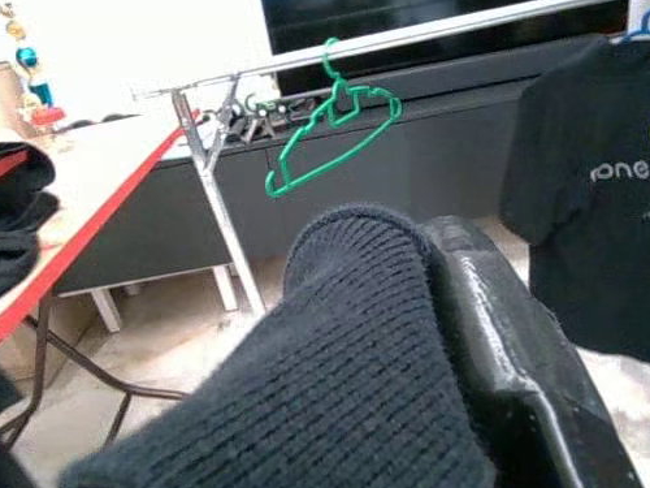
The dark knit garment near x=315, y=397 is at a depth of 7.3 cm.
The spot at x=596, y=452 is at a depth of 7.7 cm.
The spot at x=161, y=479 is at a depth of 6.2 cm.
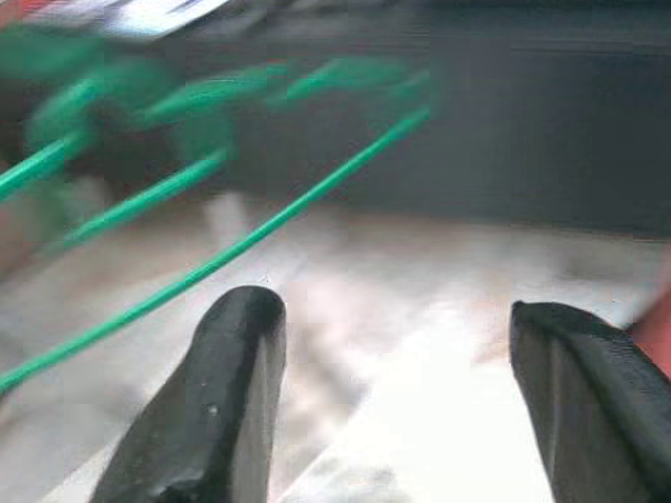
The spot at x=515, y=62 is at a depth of 77.1 cm.
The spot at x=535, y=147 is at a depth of 81.4 cm.
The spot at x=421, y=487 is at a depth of 81.0 cm.
